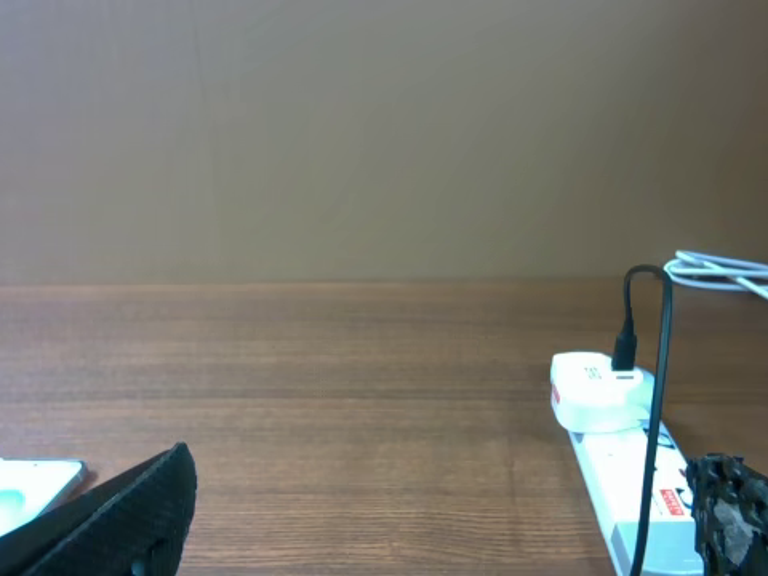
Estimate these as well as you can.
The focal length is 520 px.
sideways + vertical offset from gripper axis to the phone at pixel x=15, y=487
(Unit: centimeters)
27.6 cm left; 18.1 cm down.

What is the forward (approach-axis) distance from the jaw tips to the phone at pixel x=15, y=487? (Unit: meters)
0.171 m.

